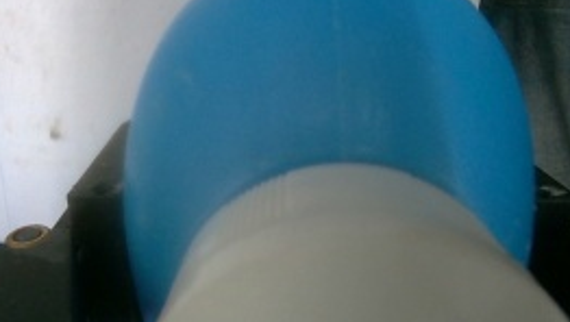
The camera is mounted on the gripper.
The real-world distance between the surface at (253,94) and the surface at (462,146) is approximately 0.037 metres.
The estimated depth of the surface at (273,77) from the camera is 0.080 metres.
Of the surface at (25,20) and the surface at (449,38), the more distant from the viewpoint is the surface at (25,20).
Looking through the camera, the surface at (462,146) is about 0.082 metres away.
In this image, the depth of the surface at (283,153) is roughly 0.077 metres.
